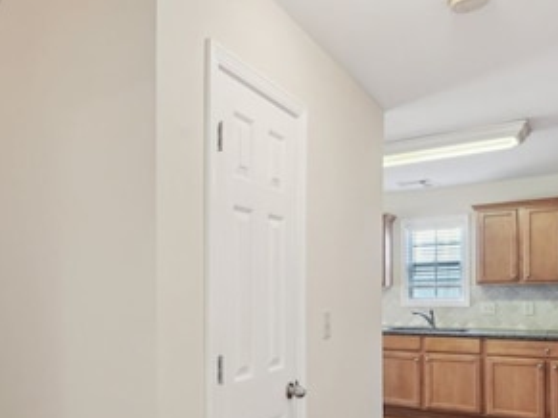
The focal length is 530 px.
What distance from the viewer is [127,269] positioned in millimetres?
1454

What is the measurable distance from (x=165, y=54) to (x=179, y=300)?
698 mm

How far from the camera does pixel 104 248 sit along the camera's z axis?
150cm

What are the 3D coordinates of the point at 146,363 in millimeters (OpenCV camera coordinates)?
(-370, 430, 1389)

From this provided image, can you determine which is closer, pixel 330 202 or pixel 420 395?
pixel 330 202

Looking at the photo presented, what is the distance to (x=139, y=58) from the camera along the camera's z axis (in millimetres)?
1522

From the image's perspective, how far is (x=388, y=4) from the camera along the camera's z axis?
95.9 inches

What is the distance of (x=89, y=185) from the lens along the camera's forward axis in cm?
156

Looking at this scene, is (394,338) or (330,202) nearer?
(330,202)

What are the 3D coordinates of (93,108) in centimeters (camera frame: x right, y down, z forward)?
(-57, -30, 158)

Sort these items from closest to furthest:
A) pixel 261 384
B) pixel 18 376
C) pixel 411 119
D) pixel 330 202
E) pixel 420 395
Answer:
pixel 18 376, pixel 261 384, pixel 330 202, pixel 411 119, pixel 420 395

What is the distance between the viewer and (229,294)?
70.1 inches

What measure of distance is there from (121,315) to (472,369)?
471 centimetres

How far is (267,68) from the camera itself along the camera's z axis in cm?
218

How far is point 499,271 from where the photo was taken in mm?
5809

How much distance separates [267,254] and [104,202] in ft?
2.45

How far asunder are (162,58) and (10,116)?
67 centimetres

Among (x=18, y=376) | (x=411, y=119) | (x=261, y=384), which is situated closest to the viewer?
(x=18, y=376)

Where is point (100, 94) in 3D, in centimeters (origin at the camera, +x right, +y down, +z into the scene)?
(-54, -34, 157)

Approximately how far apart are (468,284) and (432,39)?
13.1 ft

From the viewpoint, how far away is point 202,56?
1.73 metres

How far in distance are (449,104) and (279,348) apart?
2.25m

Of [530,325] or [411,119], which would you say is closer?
[411,119]
